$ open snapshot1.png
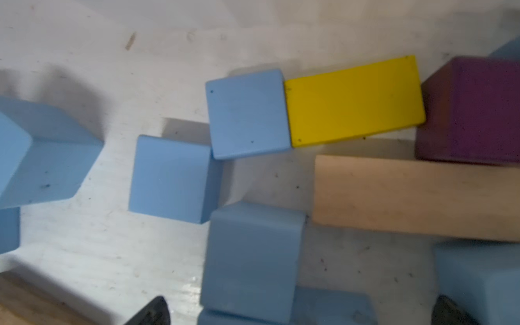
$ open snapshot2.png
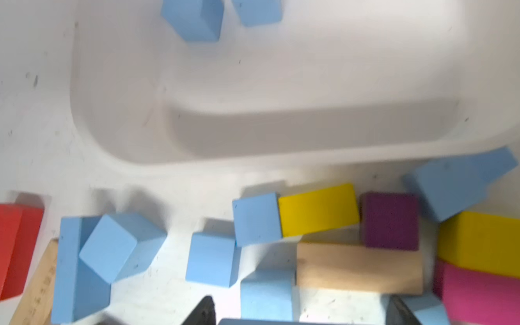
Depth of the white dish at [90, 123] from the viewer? approximately 155 millimeters
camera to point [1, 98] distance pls approximately 263 millimeters
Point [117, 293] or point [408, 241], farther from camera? point [117, 293]
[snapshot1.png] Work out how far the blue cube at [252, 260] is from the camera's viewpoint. approximately 85 millimeters
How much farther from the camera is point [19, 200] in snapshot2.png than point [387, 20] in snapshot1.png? 141 millimeters
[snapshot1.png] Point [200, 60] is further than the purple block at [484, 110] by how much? approximately 53 millimeters
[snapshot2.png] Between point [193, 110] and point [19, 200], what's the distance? approximately 157 millimeters
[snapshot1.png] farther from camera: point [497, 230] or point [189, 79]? point [189, 79]
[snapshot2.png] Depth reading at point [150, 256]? approximately 197 millimeters
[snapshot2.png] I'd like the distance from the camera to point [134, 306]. approximately 203 millimeters
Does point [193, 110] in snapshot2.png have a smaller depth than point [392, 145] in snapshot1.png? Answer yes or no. no
